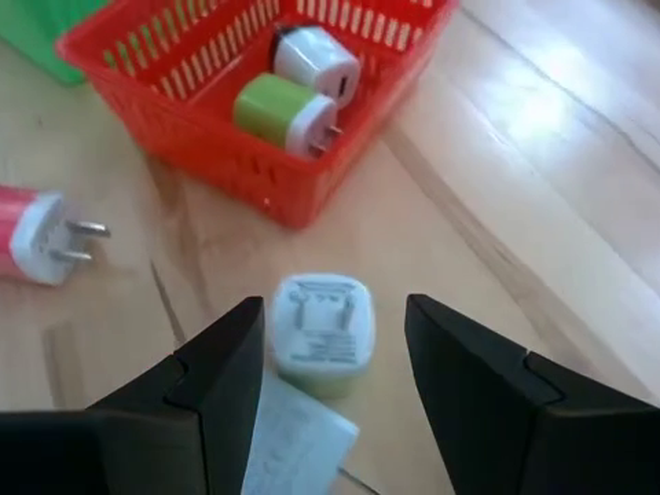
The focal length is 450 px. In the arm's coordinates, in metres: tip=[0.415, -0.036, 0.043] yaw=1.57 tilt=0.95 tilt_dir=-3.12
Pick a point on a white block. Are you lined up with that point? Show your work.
White block: pixel (299, 433)
Spot straight below the gripper: (344, 357)
Offset right in the picture ≈ -0.014 m
Offset up in the picture ≈ -0.020 m
Picture right, in the arm's axes = (cos(yaw), sin(yaw)) = (cos(1.57), sin(1.57)) = (0.001, 1.000)
Picture up, in the arm's axes = (-sin(yaw), cos(yaw)) = (-1.000, 0.001)
Move = offset right · picture right + offset up · picture up = -0.014 · (0.001, 1.000) + (-0.020) · (-1.000, 0.001) = (0.020, -0.014) m
Target = tip + move = (0.415, -0.036) + (0.020, -0.014) = (0.435, -0.050) m
Length of the move = √(0.020² + (-0.014)²) = 0.024 m
Lined up (within 0.02 m)? 0.024 ≥ 0.02, so no
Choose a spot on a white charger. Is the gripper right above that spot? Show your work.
White charger: pixel (315, 58)
Spot straight below the gripper: (344, 357)
Offset right in the picture ≈ -0.008 m
Offset up in the picture ≈ 0.131 m
Picture right, in the arm's axes = (cos(yaw), sin(yaw)) = (cos(1.57), sin(1.57)) = (0.001, 1.000)
Picture up, in the arm's axes = (-sin(yaw), cos(yaw)) = (-1.000, 0.001)
Move = offset right · picture right + offset up · picture up = -0.008 · (0.001, 1.000) + 0.131 · (-1.000, 0.001) = (-0.131, -0.008) m
Target = tip + move = (0.415, -0.036) + (-0.131, -0.008) = (0.284, -0.044) m
Length of the move = √((-0.131)² + (-0.008)²) = 0.131 m
Lined up (within 0.02 m)? 0.131 ≥ 0.02, so no
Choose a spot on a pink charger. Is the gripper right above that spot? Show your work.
Pink charger: pixel (10, 230)
Spot straight below the gripper: (344, 357)
Offset right in the picture ≈ -0.112 m
Offset up in the picture ≈ 0.042 m
Picture right, in the arm's axes = (cos(yaw), sin(yaw)) = (cos(1.57), sin(1.57)) = (0.001, 1.000)
Picture up, in the arm's axes = (-sin(yaw), cos(yaw)) = (-1.000, 0.001)
Move = offset right · picture right + offset up · picture up = -0.112 · (0.001, 1.000) + 0.042 · (-1.000, 0.001) = (-0.042, -0.112) m
Target = tip + move = (0.415, -0.036) + (-0.042, -0.112) = (0.373, -0.148) m
Length of the move = √((-0.042)² + (-0.112)²) = 0.120 m
Lined up (within 0.02 m)? 0.120 ≥ 0.02, so no
